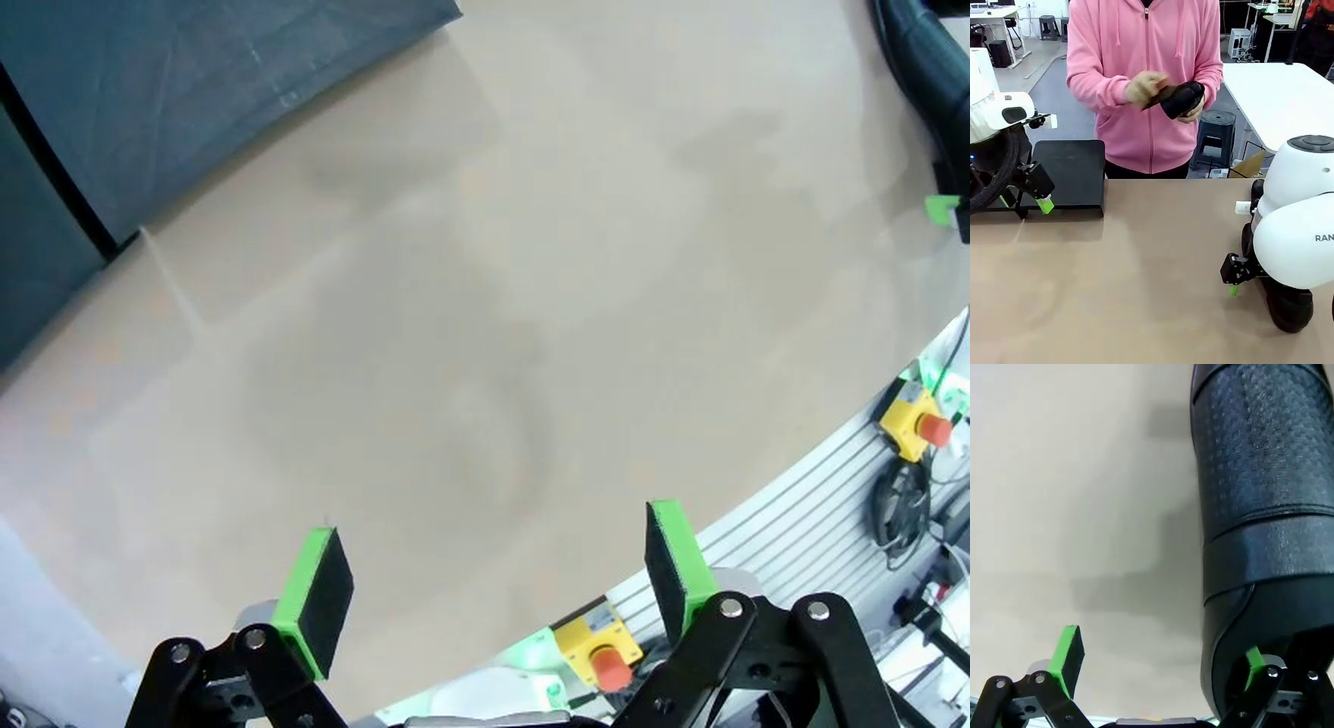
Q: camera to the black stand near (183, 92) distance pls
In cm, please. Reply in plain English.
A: The black stand near (183, 92) sits about 21.5 centimeters away.
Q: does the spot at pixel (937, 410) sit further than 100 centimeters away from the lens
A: no
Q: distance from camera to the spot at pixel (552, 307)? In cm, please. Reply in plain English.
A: Somewhere near 34.6 centimeters.
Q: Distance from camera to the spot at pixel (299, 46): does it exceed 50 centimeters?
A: no
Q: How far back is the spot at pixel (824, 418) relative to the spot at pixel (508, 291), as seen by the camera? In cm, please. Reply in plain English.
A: I'd say 7.0 centimeters.
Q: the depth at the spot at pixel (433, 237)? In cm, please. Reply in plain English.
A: Roughly 32.3 centimeters from the viewpoint.
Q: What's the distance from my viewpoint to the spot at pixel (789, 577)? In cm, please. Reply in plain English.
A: The spot at pixel (789, 577) sits about 62.8 centimeters away.
